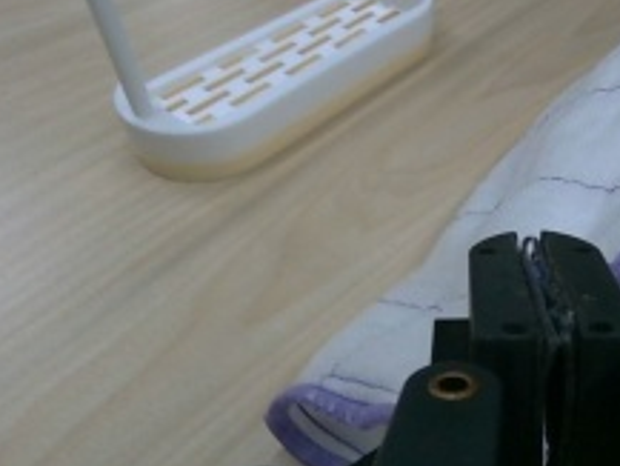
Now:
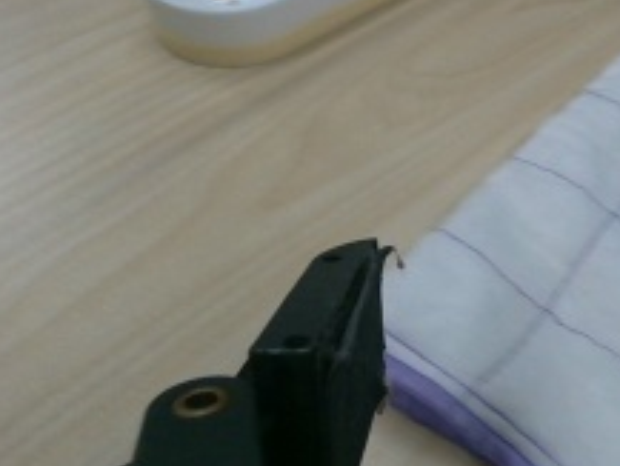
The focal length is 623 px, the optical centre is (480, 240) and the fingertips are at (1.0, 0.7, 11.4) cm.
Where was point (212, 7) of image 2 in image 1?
[186, 127]
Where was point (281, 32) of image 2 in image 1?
[255, 144]
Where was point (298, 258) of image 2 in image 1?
[282, 375]
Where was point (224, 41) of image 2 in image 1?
[199, 158]
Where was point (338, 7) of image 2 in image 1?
[310, 112]
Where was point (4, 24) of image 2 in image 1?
out of view
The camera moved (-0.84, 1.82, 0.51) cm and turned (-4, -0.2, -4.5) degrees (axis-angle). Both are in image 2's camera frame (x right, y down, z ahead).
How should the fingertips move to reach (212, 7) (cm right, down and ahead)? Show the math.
Same point in image 1: (186, 127)
Lens distortion: small
Without the rotation = (186, 127) rotated by (4, 0.2, 4.5) degrees = (195, 59)
Disparity in y = 59 - 7 = 52 px
Pixels from centre = 59 - 240 = -181 px
Depth = (focal length * move down - pixels from centre * move ahead) / disparity = (623 * 1.82 - (-181) * 0.51) / 52 = (1133.86 - (-92.31)) / 52 = 1226.17 / 52 = 23.6 cm
Right of the camera = (x - centre x) * depth / focal length = (212 - 480) * 23.6 / 623 = -10.2 cm
Down from the camera = (y - centre y) * depth / focal length = (7 - 240) * 23.6 / 623 = -8.8 cm
Offset = (right, down, depth) - fingertips = (-10.2, -8.8, 23.6) - (1.0, 0.7, 11.4) = (-11.2, -9.5, 12.2) cm
Between the fingers? no
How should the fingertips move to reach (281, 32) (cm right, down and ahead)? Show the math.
Same point in image 1: (255, 144)
Lens distortion: small
Without the rotation = (255, 144) rotated by (4, 0.2, 4.5) degrees = (264, 81)
Disparity in y = 81 - 32 = 49 px
Pixels from centre = 81 - 240 = -159 px
Depth = (focal length * move down - pixels from centre * move ahead) / disparity = (623 * 1.82 - (-159) * 0.51) / 49 = (1133.86 - (-81.09)) / 49 = 1214.95 / 49 = 24.8 cm
Right of the camera = (x - centre x) * depth / focal length = (281 - 480) * 24.8 / 623 = -7.9 cm
Down from the camera = (y - centre y) * depth / focal length = (32 - 240) * 24.8 / 623 = -8.3 cm
Offset = (right, down, depth) - fingertips = (-7.9, -8.3, 24.8) - (1.0, 0.7, 11.4) = (-8.9, -9.0, 13.4) cm
Between the fingers? no
